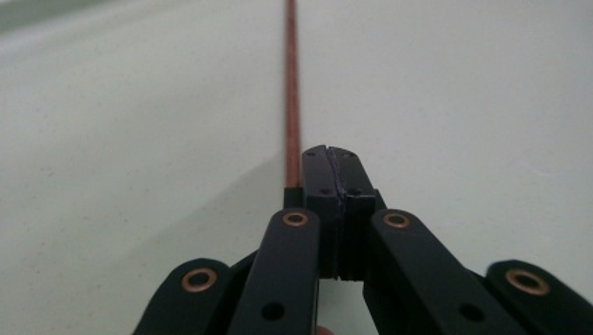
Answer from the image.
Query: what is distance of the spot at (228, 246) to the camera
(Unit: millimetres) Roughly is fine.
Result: 104 mm
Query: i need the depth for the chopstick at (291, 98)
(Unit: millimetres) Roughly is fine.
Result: 136 mm
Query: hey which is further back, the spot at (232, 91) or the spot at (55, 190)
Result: The spot at (232, 91)
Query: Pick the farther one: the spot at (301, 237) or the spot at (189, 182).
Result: The spot at (189, 182)
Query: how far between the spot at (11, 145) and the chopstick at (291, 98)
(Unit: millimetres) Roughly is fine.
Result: 105 mm
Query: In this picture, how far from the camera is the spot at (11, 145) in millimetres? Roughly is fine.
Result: 107 mm
